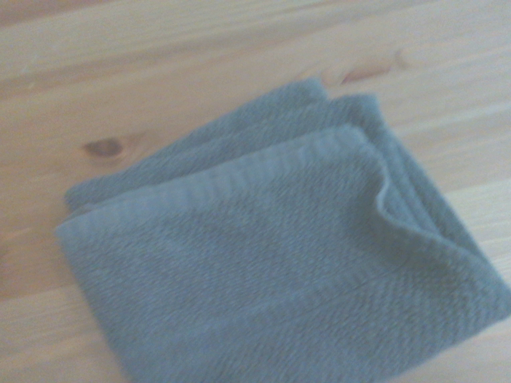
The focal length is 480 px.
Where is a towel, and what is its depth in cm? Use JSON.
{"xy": [279, 264], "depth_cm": 29.2}
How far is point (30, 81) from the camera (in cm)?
33.5
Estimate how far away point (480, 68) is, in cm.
32.7
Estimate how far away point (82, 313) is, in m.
0.298
